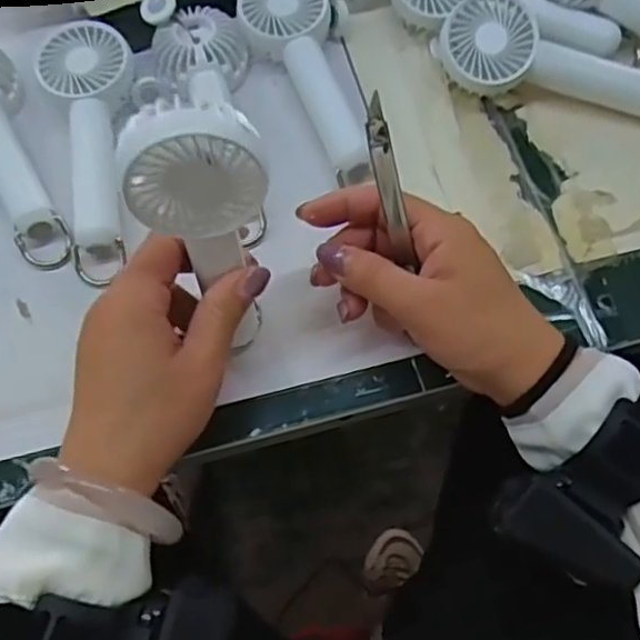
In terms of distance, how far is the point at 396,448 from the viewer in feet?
3.658

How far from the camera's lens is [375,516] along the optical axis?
1.094m

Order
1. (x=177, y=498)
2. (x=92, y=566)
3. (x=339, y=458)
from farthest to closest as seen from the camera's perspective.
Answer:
1. (x=339, y=458)
2. (x=177, y=498)
3. (x=92, y=566)

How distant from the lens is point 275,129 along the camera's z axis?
44.0 centimetres

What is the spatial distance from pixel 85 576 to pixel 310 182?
25.1cm

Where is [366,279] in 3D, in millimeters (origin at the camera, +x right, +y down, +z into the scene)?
(22, -19, 334)

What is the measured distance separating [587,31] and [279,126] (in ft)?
0.658

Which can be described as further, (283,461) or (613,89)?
(283,461)

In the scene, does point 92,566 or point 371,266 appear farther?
point 371,266

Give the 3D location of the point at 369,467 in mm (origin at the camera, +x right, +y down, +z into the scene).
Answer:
(80, 238, 1107)

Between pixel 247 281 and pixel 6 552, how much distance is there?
151 millimetres

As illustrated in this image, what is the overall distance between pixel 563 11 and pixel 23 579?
0.433m

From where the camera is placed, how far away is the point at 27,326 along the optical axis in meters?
0.392

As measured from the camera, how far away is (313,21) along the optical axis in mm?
442

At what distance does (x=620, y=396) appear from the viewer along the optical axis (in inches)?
12.17

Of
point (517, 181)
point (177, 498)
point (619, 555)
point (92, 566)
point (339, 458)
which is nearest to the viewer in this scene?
point (92, 566)

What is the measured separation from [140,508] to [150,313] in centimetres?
8.3

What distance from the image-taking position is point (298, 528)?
1.069m

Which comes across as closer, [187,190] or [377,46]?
[187,190]

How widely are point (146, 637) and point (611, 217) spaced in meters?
0.337

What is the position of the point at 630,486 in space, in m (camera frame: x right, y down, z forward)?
(0.140, 0.075, 0.305)

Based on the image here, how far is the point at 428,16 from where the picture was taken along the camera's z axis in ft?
1.463

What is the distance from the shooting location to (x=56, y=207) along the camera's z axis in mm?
413
